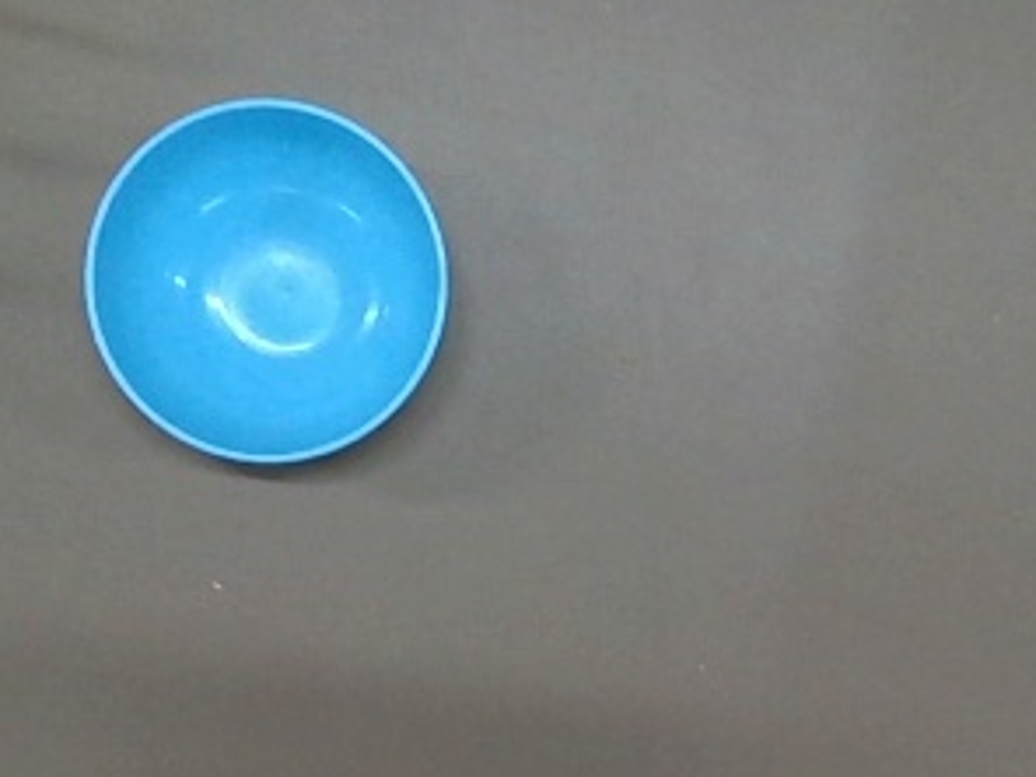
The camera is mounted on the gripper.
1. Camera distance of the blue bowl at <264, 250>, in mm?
roughly 544 mm
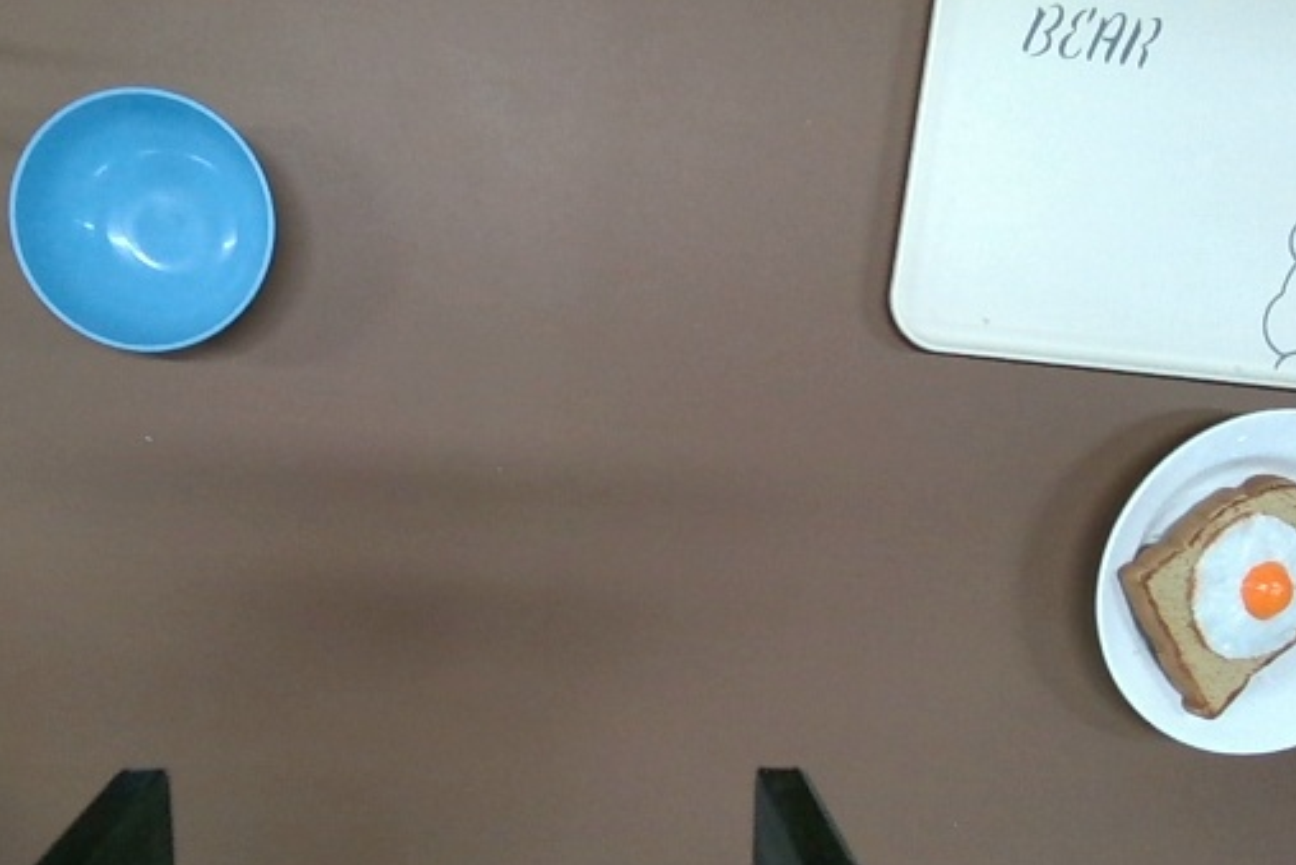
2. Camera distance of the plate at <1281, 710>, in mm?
roughly 629 mm
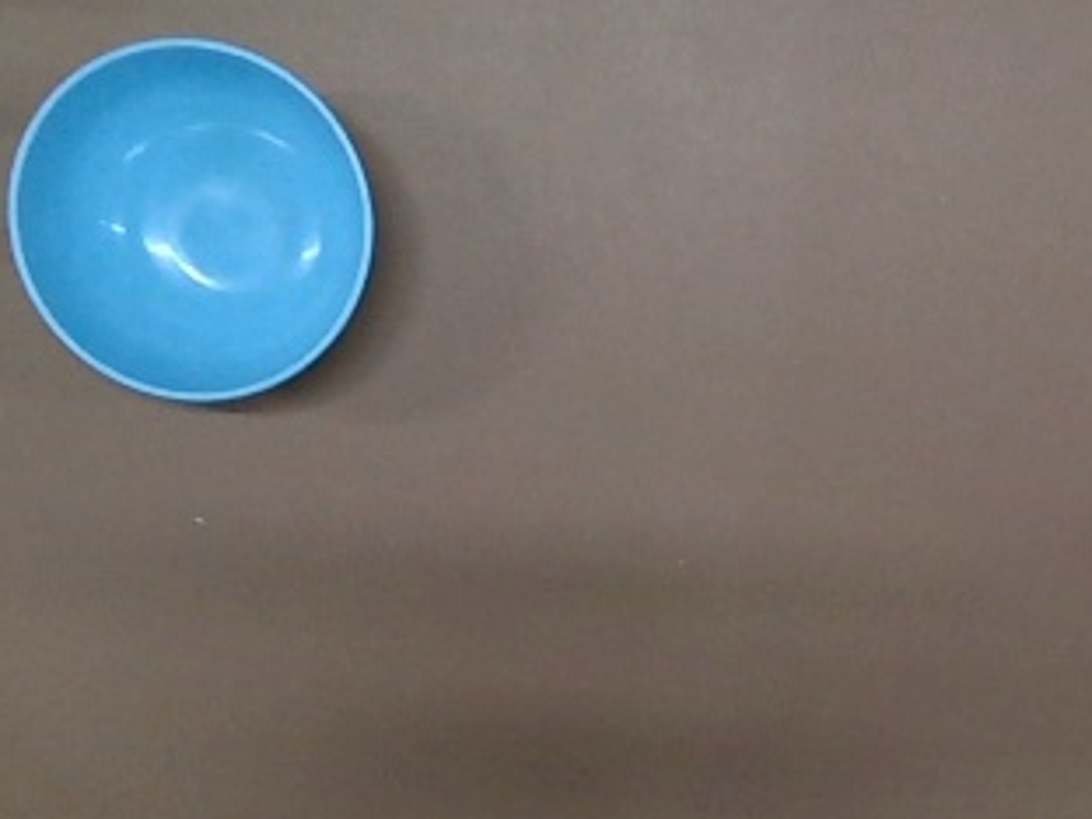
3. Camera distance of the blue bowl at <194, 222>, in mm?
roughly 549 mm
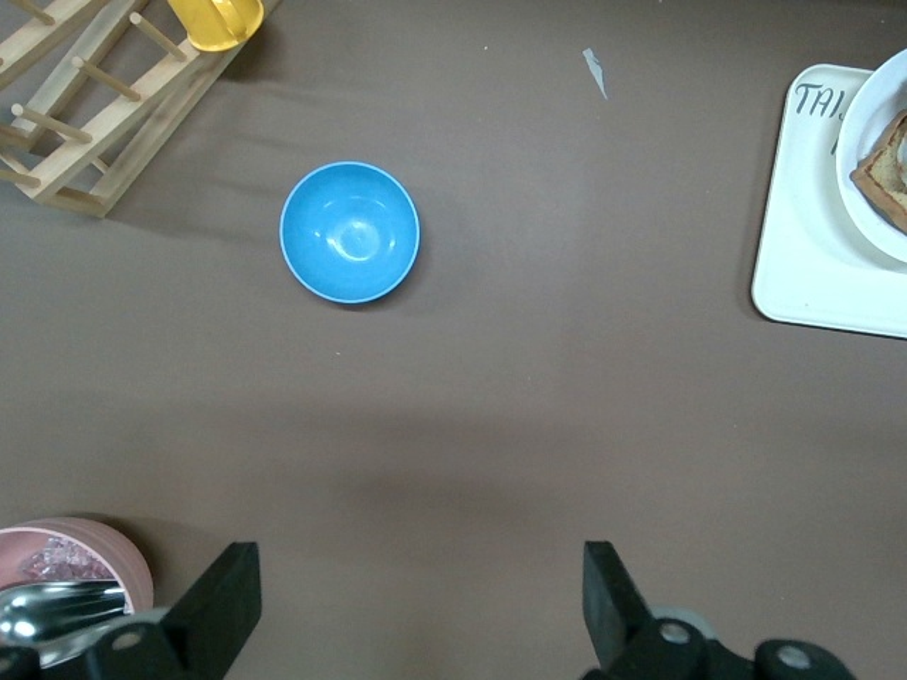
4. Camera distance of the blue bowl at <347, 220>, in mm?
roughly 565 mm
